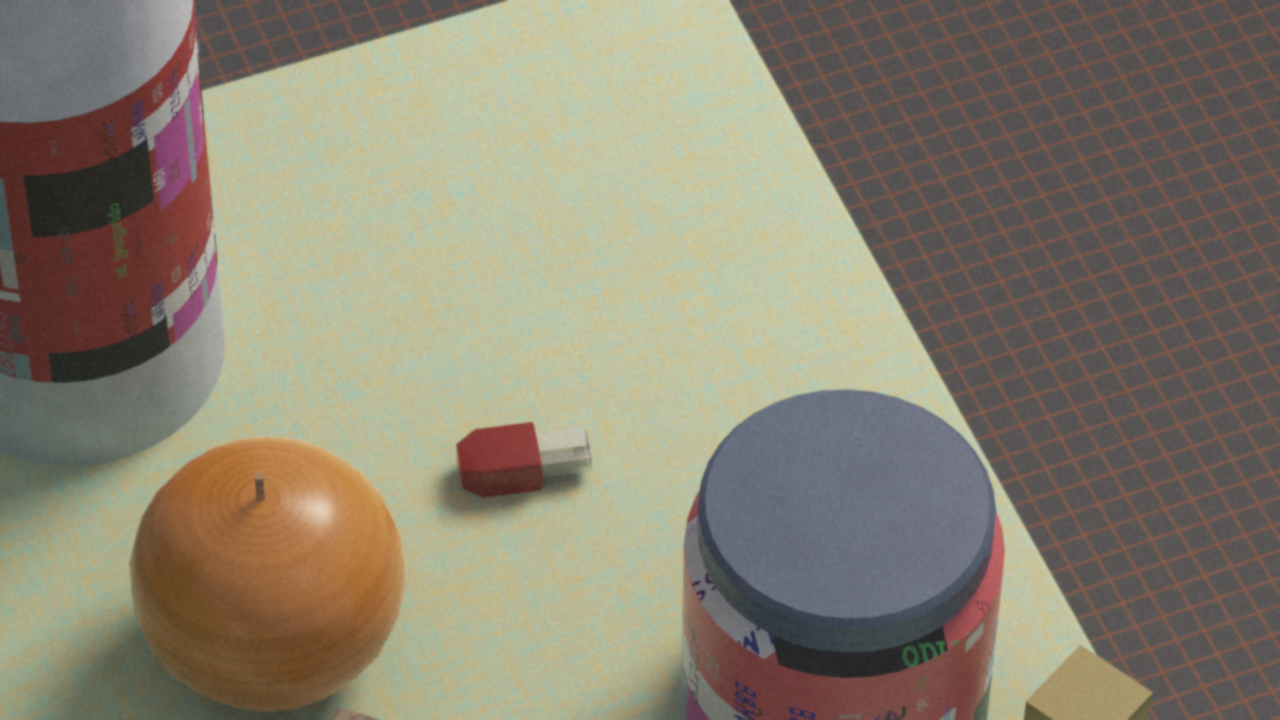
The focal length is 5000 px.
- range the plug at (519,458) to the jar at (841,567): 0.16m
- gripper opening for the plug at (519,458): 0.02m
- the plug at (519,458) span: 0.04m
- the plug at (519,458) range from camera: 1.47m
